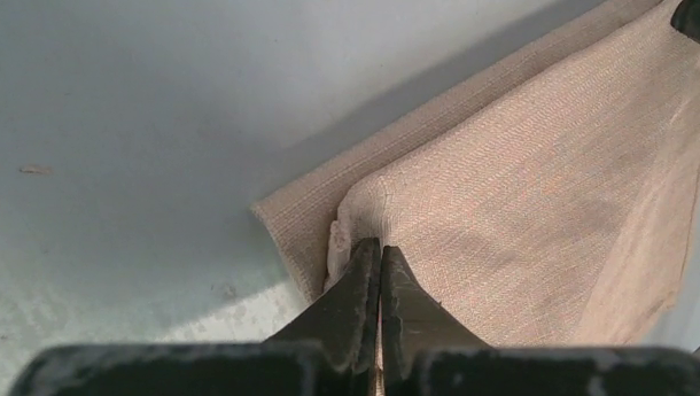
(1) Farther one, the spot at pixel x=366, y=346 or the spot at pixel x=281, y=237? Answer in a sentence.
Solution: Between the spot at pixel x=366, y=346 and the spot at pixel x=281, y=237, the more distant from the lens is the spot at pixel x=281, y=237.
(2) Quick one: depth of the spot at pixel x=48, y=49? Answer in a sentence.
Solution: From where the picture was taken, the spot at pixel x=48, y=49 is about 9.0 centimetres away.
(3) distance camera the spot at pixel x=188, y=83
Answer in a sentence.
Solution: The distance between the lens and the spot at pixel x=188, y=83 is 10.4 centimetres.
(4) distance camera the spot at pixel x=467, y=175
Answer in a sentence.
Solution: The range from the camera to the spot at pixel x=467, y=175 is 15.7 centimetres.
